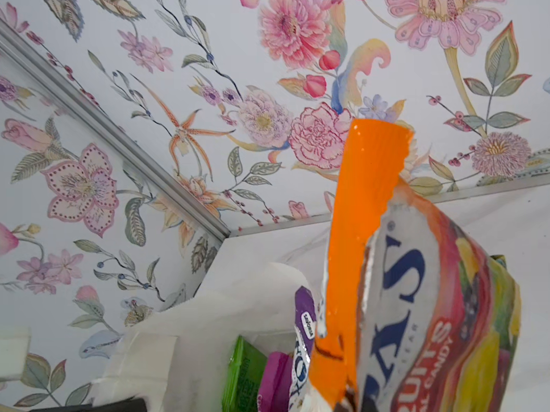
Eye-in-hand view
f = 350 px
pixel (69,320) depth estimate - 30.6 in.
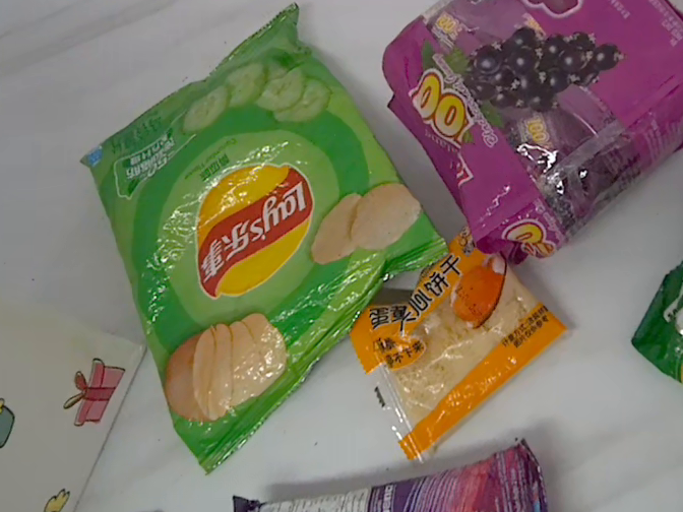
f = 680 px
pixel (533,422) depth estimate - 13.2 in.
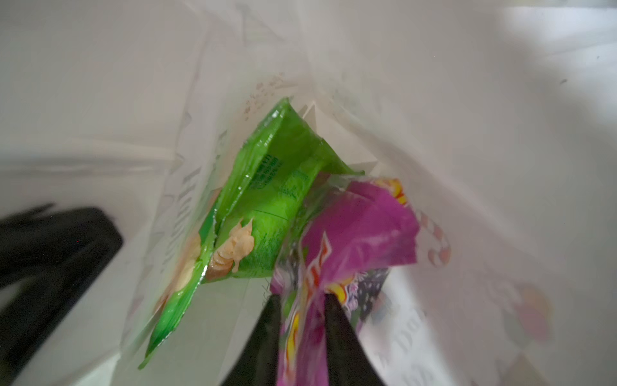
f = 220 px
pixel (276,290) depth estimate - 4.9 in.
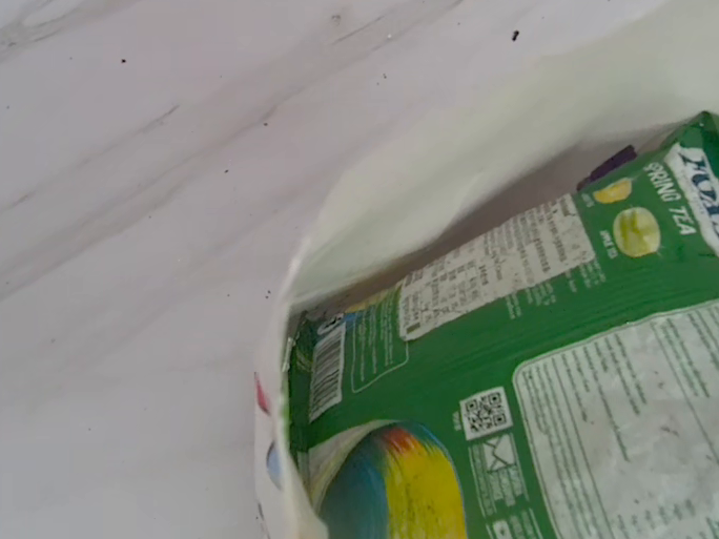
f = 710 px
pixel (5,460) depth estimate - 12.7 in.
